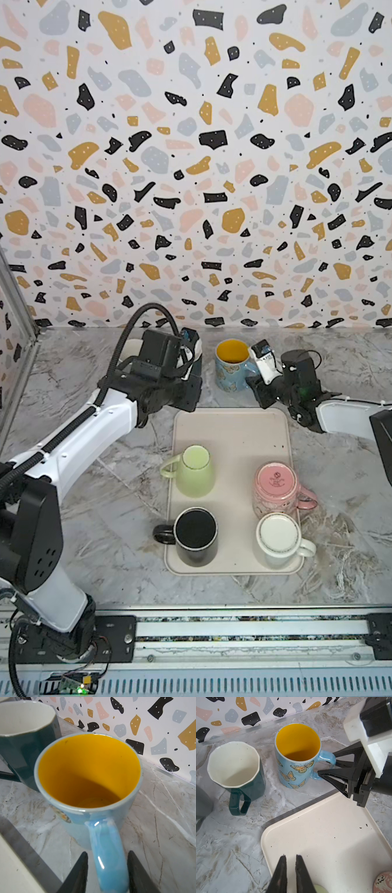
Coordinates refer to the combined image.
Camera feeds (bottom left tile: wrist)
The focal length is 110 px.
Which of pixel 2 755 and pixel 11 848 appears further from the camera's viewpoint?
pixel 11 848

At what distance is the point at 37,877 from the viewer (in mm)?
145

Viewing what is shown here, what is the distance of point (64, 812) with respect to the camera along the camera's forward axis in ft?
0.234

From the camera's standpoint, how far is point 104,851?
0.066 metres

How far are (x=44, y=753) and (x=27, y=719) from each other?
0.386 ft

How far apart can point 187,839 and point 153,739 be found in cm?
21.2

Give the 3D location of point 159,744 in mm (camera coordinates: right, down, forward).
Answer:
(149, -113, 250)

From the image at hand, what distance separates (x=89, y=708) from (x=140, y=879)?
1.257 ft

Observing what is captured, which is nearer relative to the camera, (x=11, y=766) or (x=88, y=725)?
(x=11, y=766)

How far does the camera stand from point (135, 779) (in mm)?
88

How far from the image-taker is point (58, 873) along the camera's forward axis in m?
0.146

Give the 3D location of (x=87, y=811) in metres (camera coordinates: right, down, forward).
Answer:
(-0.005, 0.009, 0.065)

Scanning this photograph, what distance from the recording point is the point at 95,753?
119mm

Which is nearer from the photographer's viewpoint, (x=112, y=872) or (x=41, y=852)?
(x=112, y=872)

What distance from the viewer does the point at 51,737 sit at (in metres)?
0.137

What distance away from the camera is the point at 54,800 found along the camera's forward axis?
70 millimetres

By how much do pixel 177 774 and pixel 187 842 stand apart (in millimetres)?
167
